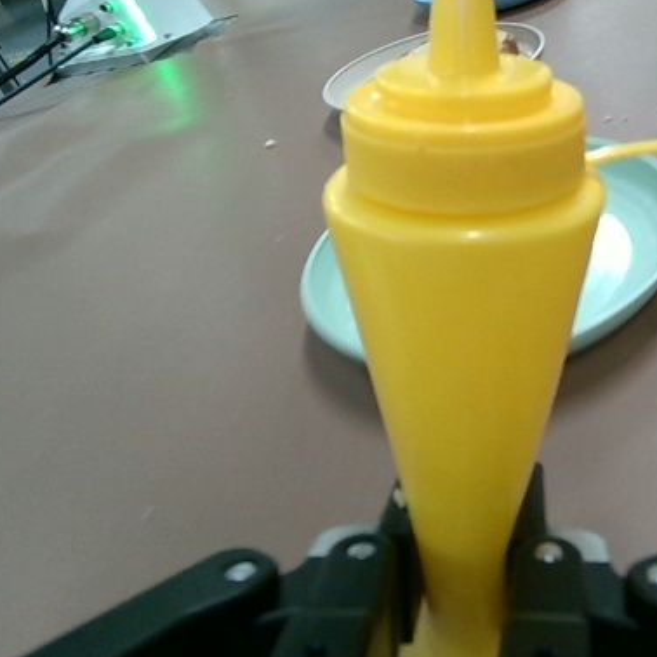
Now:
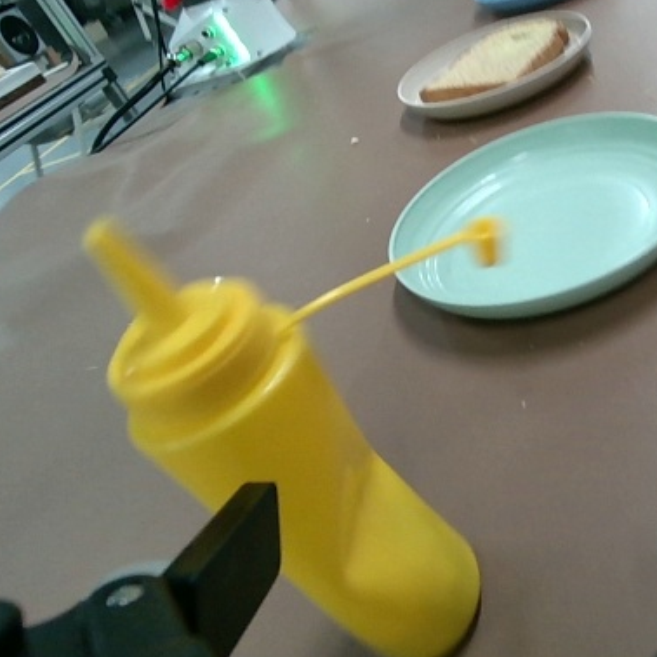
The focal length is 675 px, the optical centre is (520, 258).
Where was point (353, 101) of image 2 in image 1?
[272, 99]
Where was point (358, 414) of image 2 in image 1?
[250, 496]
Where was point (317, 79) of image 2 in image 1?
[232, 70]
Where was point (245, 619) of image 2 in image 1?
on the gripper
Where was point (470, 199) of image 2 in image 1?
hidden
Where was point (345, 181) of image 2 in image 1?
[255, 190]
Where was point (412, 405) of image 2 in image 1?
[321, 489]
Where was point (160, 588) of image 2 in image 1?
on the gripper
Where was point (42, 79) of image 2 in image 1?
out of view
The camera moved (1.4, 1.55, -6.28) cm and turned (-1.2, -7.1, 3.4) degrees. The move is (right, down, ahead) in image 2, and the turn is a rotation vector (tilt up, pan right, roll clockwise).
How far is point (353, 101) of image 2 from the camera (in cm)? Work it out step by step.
Same point in image 1: (272, 99)
Lens distortion: small
Without the rotation = (272, 99) rotated by (1.2, 7.1, -3.4) degrees = (353, 102)
Shift in y = 102 - 101 = 1 px, too small to triangulate
Estimated depth ≈ 76.8 cm
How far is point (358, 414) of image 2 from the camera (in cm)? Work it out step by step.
Same point in image 1: (250, 496)
Lens distortion: small
Without the rotation = (250, 496) rotated by (1.2, 7.1, -3.4) degrees = (358, 484)
Shift in y = 484 - 414 = 70 px
Pixels from centre = 484 - 258 = 226 px
Depth = (focal length · move down - pixels from centre · move ahead) / shift = (675 · 1.55 - 226 · (-6.28)) / 70 = (1046.25 - (-1419.28)) / 70 = 2465.53 / 70 = 35.2 cm
